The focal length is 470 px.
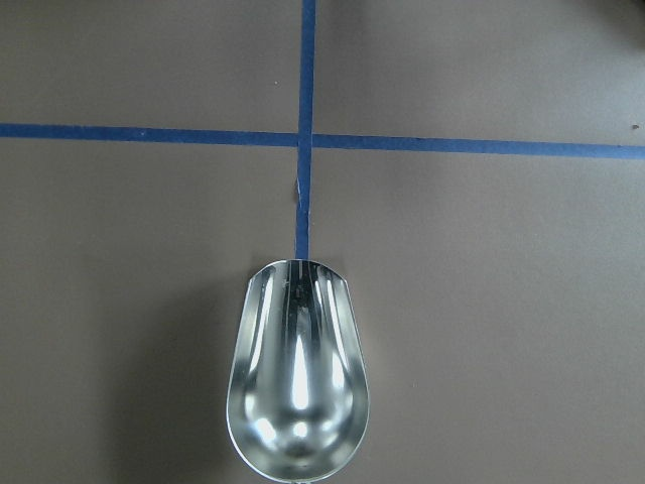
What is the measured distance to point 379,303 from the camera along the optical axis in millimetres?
353

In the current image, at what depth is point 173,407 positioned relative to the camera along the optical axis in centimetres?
34.6

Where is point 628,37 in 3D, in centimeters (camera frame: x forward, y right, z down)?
(35.7, 23.5, -15.6)

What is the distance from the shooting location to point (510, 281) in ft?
1.18

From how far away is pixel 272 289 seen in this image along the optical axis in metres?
0.33

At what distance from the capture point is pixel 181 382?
0.35 meters

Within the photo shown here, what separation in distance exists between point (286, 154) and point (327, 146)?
1.20 inches

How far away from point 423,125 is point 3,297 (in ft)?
1.09

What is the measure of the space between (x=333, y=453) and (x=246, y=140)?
22.8 centimetres

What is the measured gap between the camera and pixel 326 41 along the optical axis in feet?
1.13

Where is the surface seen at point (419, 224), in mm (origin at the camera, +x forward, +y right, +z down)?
(352, 72, -12)

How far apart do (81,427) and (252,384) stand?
13.6cm

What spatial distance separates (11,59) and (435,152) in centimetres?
31.3

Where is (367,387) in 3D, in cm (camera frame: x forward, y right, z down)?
(32.5, 3.0, 10.3)

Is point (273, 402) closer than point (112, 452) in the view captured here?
Yes

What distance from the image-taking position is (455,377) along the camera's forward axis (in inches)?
14.09

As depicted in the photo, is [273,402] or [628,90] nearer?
[273,402]

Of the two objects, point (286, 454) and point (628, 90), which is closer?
point (286, 454)

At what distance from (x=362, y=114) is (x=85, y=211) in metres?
0.21

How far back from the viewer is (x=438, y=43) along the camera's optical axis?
1.143ft

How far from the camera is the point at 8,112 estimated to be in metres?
0.33
